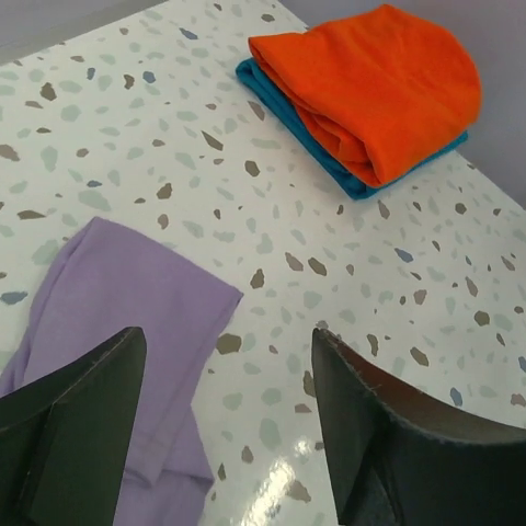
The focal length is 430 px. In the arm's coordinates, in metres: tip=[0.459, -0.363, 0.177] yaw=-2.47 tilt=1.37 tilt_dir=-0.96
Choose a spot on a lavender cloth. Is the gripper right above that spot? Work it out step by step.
Lavender cloth: at (113, 279)
Going straight down, the gripper lands at: (165, 414)
Error right in the image ≈ -0.046 m
Error up in the image ≈ 0.087 m
Image right, in the arm's axes = (cos(yaw), sin(yaw)) = (cos(-2.47), sin(-2.47)) = (-0.783, -0.622)
Image up, in the arm's axes = (-sin(yaw), cos(yaw)) = (0.622, -0.783)
Move = error right × image right + error up × image up = -0.046 × (-0.783, -0.622) + 0.087 × (0.622, -0.783) = (0.090, -0.040) m
Goal = tip + move = (0.459, -0.363) + (0.090, -0.040) = (0.549, -0.403) m
Distance to move = √(0.090² + (-0.040)²) = 0.098 m
Lined up (within 0.02 m)? 0.098 ≥ 0.02, so no
